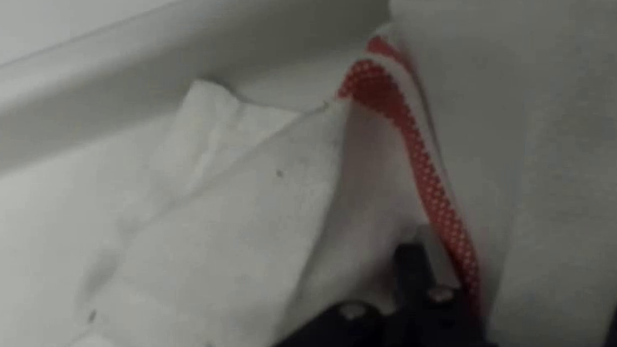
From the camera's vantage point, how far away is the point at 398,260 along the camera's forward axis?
14.3cm

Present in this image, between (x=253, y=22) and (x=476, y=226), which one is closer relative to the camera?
(x=476, y=226)

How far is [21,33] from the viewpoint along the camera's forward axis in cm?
19.5

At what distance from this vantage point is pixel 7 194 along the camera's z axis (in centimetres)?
18.2

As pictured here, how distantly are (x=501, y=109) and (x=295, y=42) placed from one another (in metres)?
0.07

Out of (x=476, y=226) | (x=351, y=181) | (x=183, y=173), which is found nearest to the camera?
(x=476, y=226)

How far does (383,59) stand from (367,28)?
41 millimetres

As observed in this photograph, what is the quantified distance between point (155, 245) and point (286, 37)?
70mm

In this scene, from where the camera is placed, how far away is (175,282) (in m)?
0.16

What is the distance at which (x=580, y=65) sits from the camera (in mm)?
122

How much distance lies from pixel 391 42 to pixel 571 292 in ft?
0.25

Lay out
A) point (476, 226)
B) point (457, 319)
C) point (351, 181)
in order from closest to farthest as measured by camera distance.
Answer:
point (457, 319) → point (476, 226) → point (351, 181)

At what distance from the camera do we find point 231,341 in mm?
153

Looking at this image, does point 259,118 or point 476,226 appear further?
point 259,118

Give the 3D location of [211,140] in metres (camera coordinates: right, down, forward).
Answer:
(-0.028, -0.009, 0.179)

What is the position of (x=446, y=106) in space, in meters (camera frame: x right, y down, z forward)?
(0.033, -0.016, 0.145)

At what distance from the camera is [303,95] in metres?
0.19

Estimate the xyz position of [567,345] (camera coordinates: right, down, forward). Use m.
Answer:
(0.050, 0.033, 0.112)

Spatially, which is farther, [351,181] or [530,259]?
[351,181]

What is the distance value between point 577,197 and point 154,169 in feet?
0.38

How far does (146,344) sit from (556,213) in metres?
0.11

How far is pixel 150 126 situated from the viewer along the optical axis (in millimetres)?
184

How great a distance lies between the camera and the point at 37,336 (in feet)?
0.56
